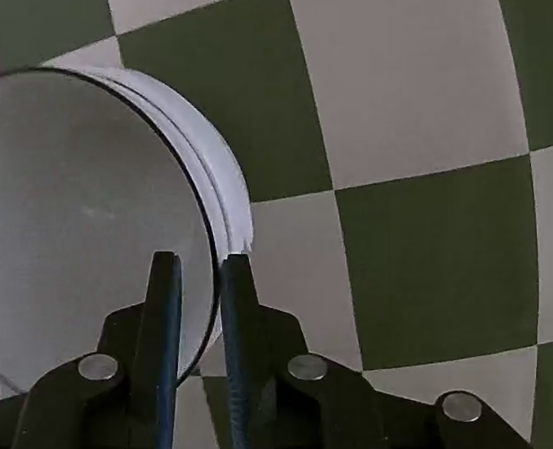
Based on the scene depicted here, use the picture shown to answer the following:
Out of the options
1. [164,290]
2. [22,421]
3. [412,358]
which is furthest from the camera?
[412,358]

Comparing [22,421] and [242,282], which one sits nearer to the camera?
[22,421]

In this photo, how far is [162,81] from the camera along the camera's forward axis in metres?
0.182

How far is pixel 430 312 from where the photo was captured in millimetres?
184

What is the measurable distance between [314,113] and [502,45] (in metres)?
0.070

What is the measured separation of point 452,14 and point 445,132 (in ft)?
0.130

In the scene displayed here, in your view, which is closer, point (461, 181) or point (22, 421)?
point (22, 421)

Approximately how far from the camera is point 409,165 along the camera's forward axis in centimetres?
16.9

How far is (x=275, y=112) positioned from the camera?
0.575 feet

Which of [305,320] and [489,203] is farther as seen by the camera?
[305,320]

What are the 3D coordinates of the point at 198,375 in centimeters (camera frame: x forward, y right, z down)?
(22.9, -3.4, 7.2)

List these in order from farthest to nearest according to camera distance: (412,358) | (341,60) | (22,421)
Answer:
(412,358) > (341,60) > (22,421)

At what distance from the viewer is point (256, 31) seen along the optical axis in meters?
0.167

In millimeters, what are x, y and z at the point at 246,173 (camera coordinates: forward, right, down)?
(185, -11, -19)

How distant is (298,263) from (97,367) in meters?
0.118

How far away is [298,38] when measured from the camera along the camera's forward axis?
6.48 inches

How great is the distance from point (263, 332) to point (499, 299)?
11.7 centimetres

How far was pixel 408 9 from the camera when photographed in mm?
152

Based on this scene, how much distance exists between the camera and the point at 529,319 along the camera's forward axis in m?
0.175

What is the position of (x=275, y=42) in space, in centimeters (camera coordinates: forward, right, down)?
(16.7, 0.1, -6.3)

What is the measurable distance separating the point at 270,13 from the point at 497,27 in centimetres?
7.9

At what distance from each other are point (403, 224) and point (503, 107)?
0.176 ft

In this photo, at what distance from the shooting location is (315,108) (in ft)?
0.562
